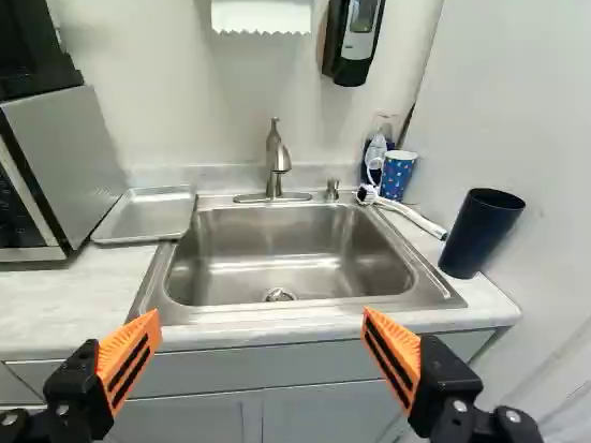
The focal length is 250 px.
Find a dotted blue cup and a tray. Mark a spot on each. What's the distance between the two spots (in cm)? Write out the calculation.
Dotted blue cup: pixel (398, 178), depth ~ 73.5 cm
Tray: pixel (144, 216), depth ~ 74.4 cm
Difference in the image plane ~ 74.8 cm
Depth difference = 74.4 - 73.5 = 0.9 cm
Distance = sqrt(difference in the image plane**2 + depth difference**2) = sqrt(74.8**2 + 0.9**2) = 74.8 cm
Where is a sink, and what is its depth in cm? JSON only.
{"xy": [281, 252], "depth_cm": 87.3}
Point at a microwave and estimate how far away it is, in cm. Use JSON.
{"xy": [68, 165], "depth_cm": 54.8}
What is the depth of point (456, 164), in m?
0.59
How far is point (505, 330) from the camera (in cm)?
50.3
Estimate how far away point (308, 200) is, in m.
0.82
